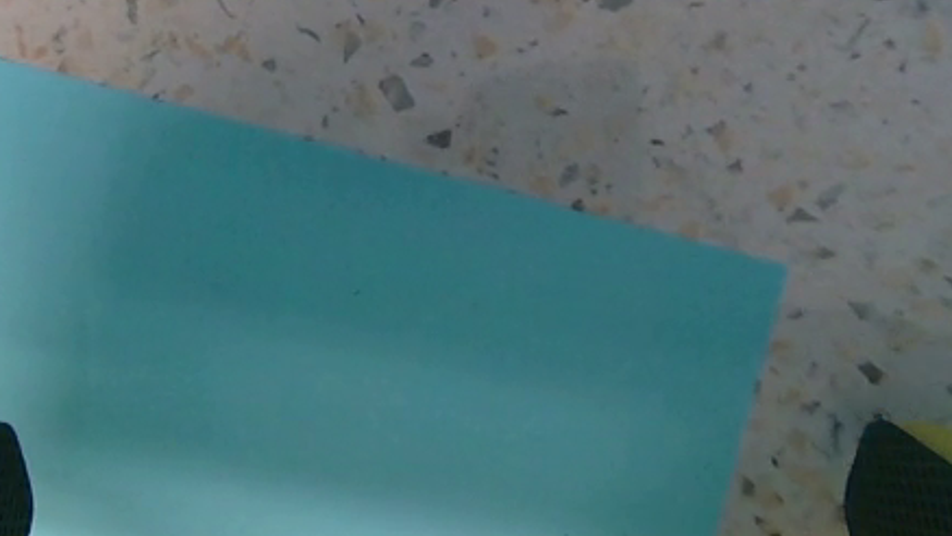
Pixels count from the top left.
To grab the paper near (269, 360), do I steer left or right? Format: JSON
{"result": "left"}
